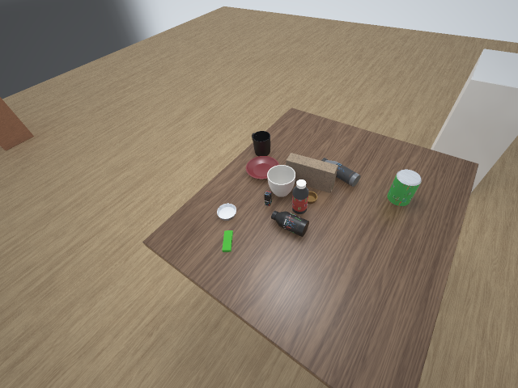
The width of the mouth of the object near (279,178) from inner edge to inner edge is 0.094 m.
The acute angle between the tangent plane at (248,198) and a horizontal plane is 0°.
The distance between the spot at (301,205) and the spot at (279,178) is 0.166 m.
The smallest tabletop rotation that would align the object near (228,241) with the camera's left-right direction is 89°.
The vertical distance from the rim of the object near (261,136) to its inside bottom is 0.081 m.
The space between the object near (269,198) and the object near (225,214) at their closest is 0.103 m.
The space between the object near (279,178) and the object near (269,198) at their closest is 0.017 m.
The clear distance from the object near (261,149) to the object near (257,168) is 0.013 m.
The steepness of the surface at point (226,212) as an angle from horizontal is 1°.
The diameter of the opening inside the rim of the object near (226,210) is 0.066 m.
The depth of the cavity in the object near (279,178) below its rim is 0.082 m.
